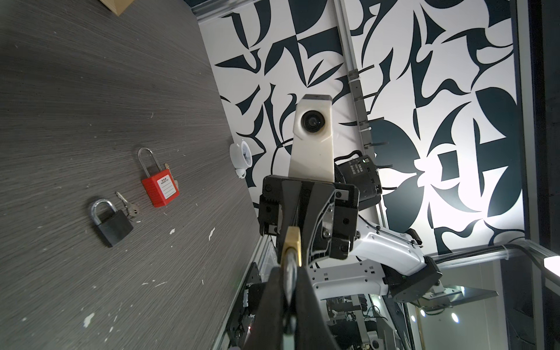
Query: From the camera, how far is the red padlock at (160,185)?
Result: 0.30 metres
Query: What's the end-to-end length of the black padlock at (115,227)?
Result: 0.05 metres
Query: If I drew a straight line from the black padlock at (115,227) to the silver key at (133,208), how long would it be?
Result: 0.04 metres
